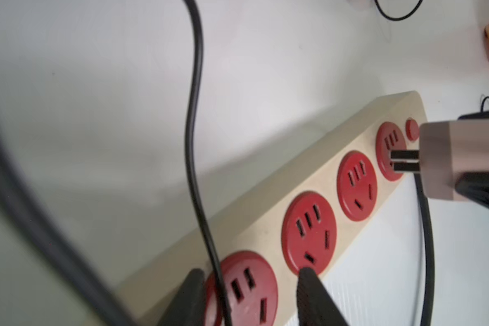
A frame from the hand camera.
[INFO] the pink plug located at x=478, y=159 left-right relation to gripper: right
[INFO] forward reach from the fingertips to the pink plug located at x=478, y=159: 1.8 in
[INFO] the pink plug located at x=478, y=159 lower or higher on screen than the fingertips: higher
